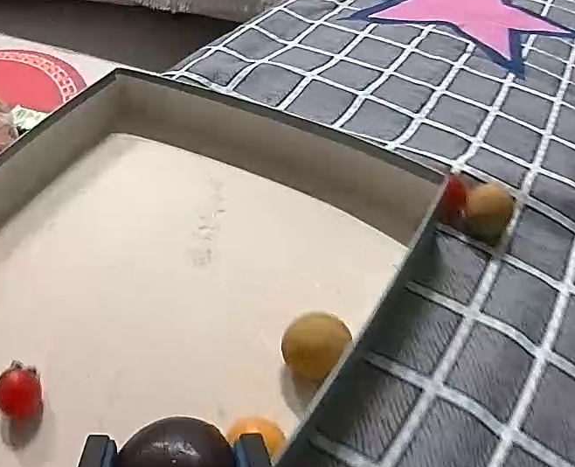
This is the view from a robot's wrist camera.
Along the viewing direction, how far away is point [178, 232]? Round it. roughly 26 centimetres
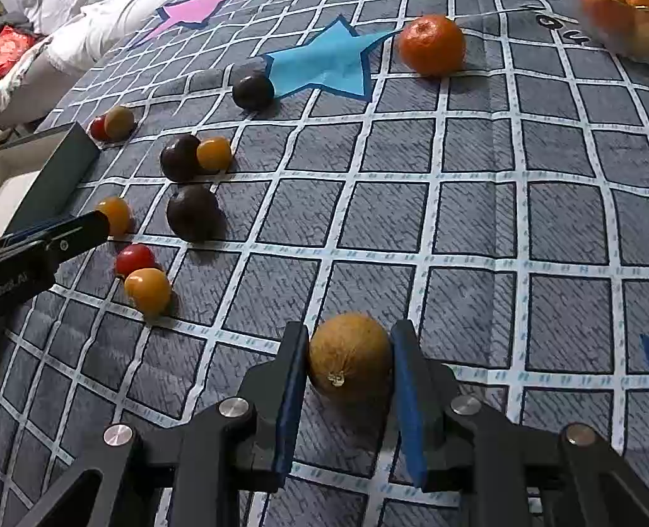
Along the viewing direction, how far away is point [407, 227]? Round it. roughly 16 centimetres
